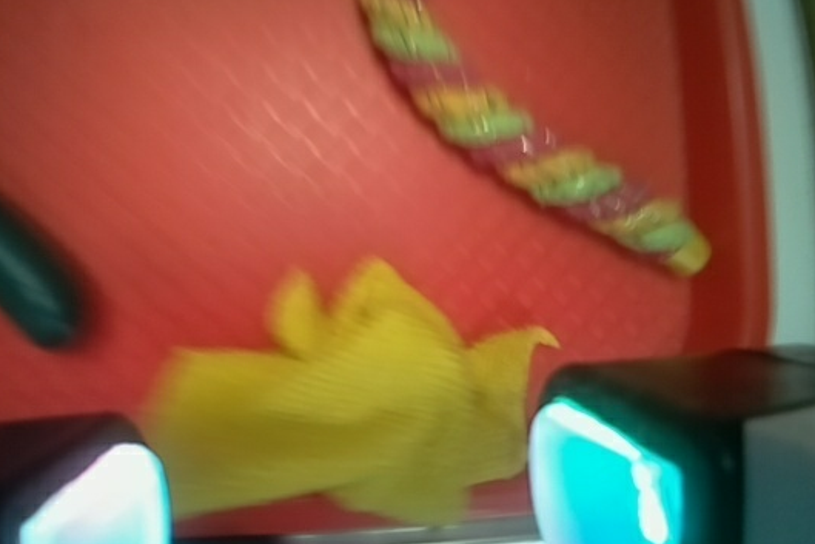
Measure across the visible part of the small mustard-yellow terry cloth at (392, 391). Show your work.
Physical span ≈ 12.5 cm
Edges: (155, 387), (526, 394)
Span in pixels = √((526 − 155)² + (394 − 387)²) = 371 px
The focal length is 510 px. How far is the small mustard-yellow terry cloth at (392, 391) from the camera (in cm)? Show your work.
Distance from the camera = focal length × physical span ÷ span in pixels = 510 × 12.5 ÷ 371 = 17.2 cm
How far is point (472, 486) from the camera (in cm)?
17.1
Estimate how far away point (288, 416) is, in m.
0.165
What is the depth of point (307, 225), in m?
0.174
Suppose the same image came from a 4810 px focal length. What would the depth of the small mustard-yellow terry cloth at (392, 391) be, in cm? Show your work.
Distance from the camera = focal length × physical span ÷ span in pixels = 4810 × 12.5 ÷ 371 = 162.1 cm
